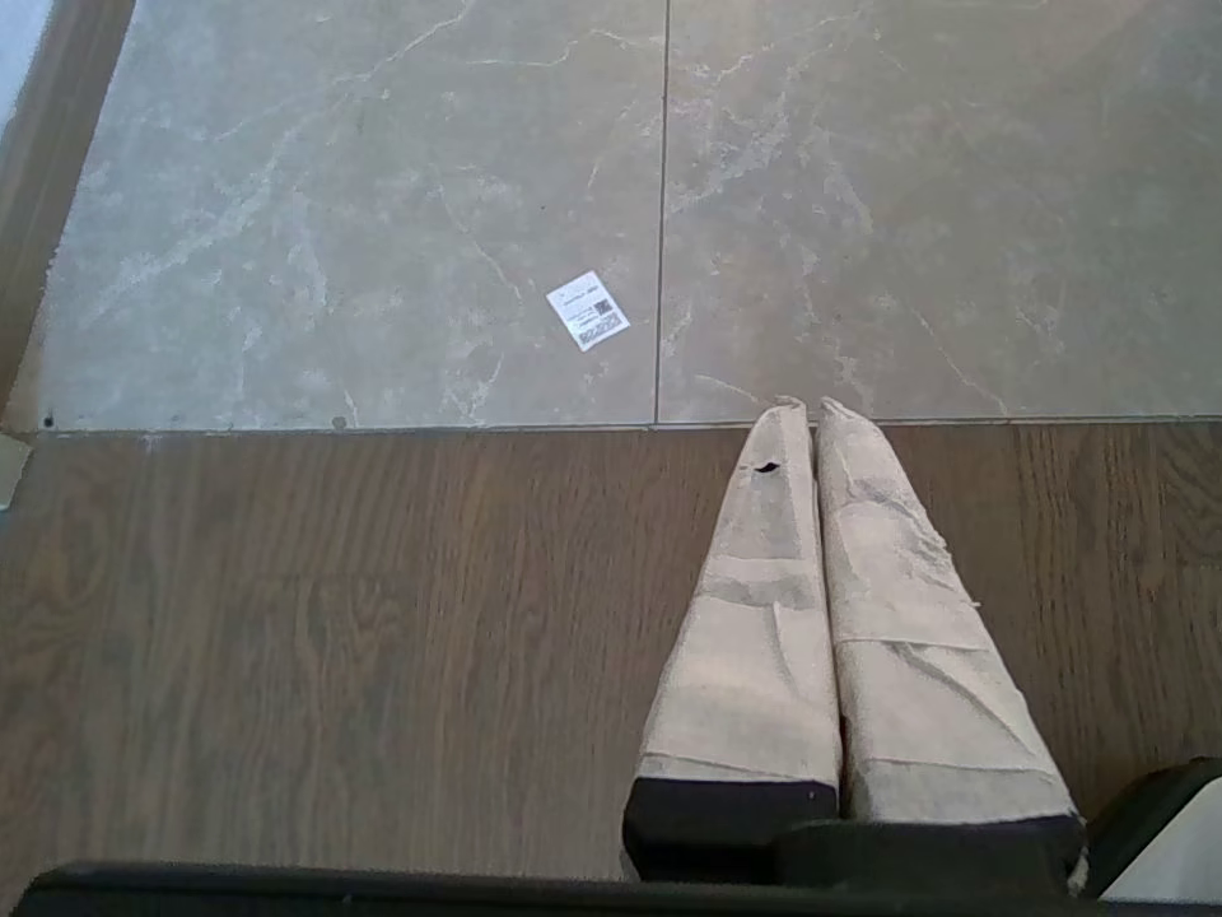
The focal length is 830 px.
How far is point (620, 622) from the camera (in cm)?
68.7
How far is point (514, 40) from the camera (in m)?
0.911
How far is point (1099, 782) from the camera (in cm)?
64.0
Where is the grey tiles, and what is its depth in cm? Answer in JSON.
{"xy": [360, 204], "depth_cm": 83.5}
